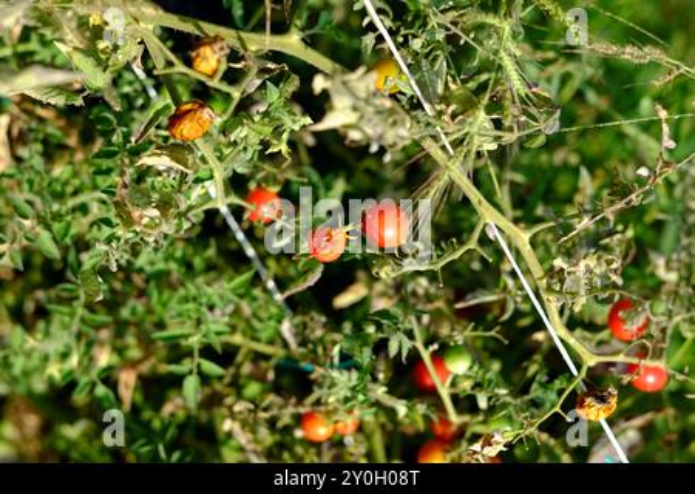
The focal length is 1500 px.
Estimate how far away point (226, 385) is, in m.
0.957
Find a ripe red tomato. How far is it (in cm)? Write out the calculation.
Position in the image: (386, 226)
Edges: (365, 212), (406, 238)
Size in the image = sqrt((406 - 365)^2 + (238 - 212)^2) = 49 px
Real size: about 2.6 cm
Distance from the camera = focal length * real size / size in the image = 1500 * 2.6 / 49 = 79.6 cm
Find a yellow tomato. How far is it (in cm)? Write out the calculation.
Position in the image: (596, 403)
Edges: (576, 411), (617, 397)
Size in the image = sqrt((617 - 576)^2 + (411 - 397)^2) = 43 px
Real size: about 2.2 cm
Distance from the camera = focal length * real size / size in the image = 1500 * 2.2 / 43 = 76.7 cm
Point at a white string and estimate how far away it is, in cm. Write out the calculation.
Position in the image: (241, 240)
Edges: (133, 64), (297, 348)
Size in the image = sqrt((297 - 133)^2 + (348 - 64)^2) = 328 px
Real size: about 19.6 cm
Distance from the camera = focal length * real size / size in the image = 1500 * 19.6 / 328 = 89.6 cm
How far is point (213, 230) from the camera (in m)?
0.970
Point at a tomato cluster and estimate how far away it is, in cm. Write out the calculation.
Position in the image: (632, 334)
Edges: (617, 301), (655, 391)
Size in the image = sqrt((655 - 617)^2 + (391 - 301)^2) = 98 px
Real size: about 5.7 cm
Distance from the camera = focal length * real size / size in the image = 1500 * 5.7 / 98 = 87.2 cm
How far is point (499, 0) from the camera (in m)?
0.757
